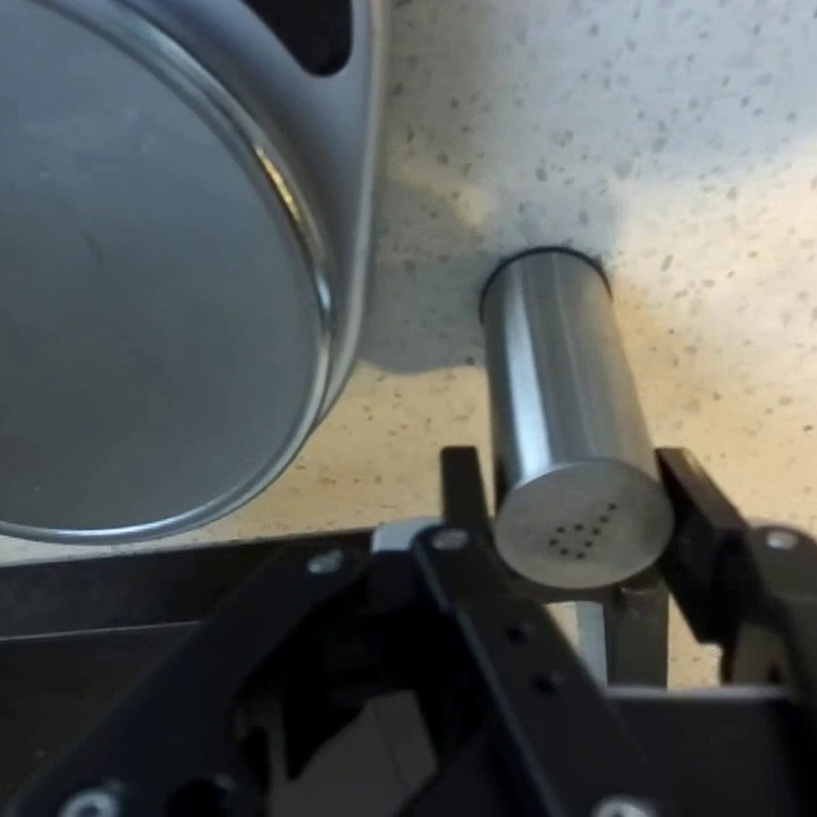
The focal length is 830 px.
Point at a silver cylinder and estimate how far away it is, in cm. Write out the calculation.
Pixel: (586, 512)
Opposite edges: (493, 422), (641, 413)
Apparent size = √((641 - 493)² + (422 - 413)²) = 148 px
Actual size ≈ 2.9 cm
Distance = focal length × actual size / apparent size = 830 × 2.9 / 148 = 16.3 cm
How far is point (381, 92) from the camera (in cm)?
17.1
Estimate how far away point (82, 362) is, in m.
0.18
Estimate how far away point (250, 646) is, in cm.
10.1
